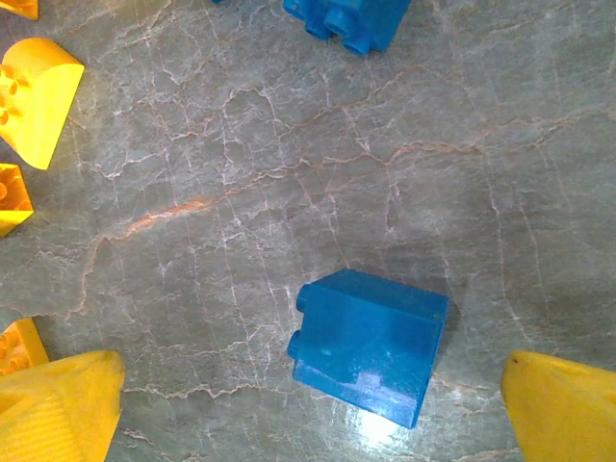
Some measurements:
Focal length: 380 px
### If the block near (39, 74) and the blue lego near (364, 346) exchange spots in this image, where does the block near (39, 74) sit relative to the blue lego near (364, 346), right or left?
Right

### Relative to the block near (39, 74), does the blue lego near (364, 346) belong to the background or the foreground of the shot?
The foreground

